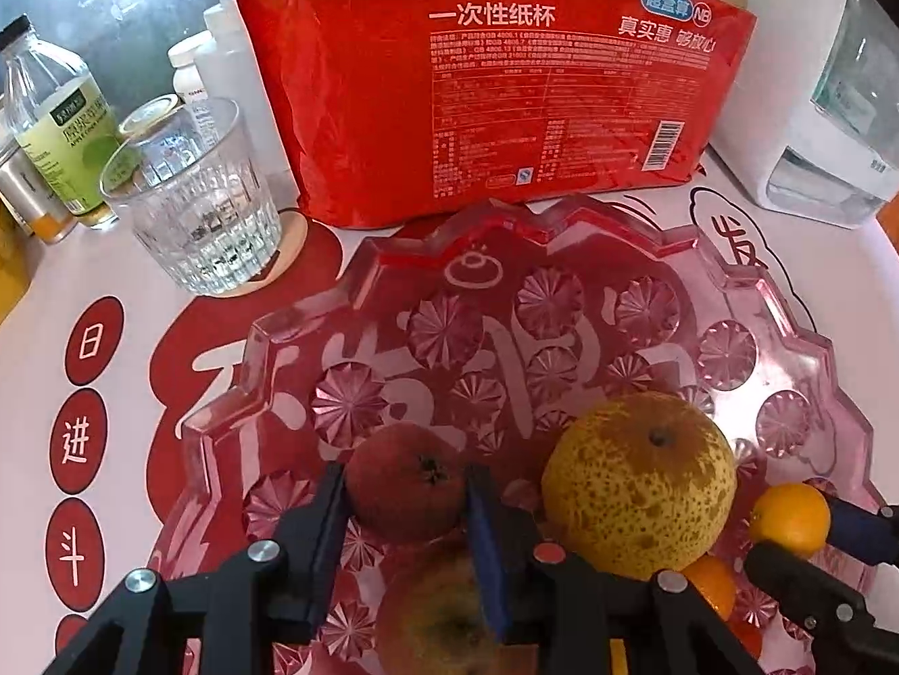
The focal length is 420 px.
The depth of the rough yellow fruit at pixel (640, 480) is 10.3 cm.
Side to side, the width of the dark red fruit at pixel (403, 477) is about 3.0 cm.
Measured from the camera, the dark red fruit at pixel (403, 477) is 10.0 cm away.
